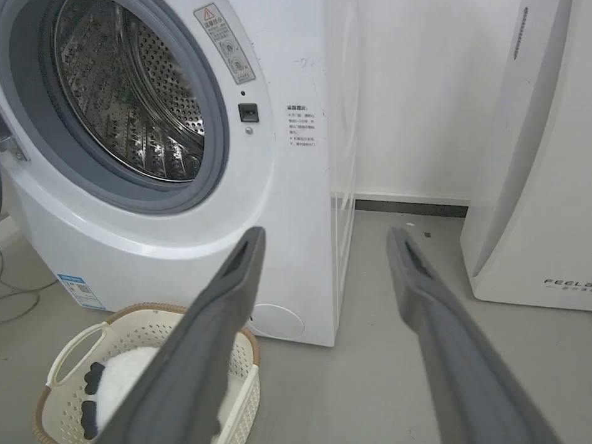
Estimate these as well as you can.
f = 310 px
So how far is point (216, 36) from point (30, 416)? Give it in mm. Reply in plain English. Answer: approx 756 mm
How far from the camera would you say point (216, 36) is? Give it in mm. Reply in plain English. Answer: That's 329 mm.
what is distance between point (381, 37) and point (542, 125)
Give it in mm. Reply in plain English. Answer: ~437 mm
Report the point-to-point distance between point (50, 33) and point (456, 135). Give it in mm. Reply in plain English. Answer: It's about 858 mm.
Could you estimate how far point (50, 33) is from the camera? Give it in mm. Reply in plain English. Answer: About 449 mm.
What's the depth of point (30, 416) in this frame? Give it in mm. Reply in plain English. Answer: Estimated at 593 mm.
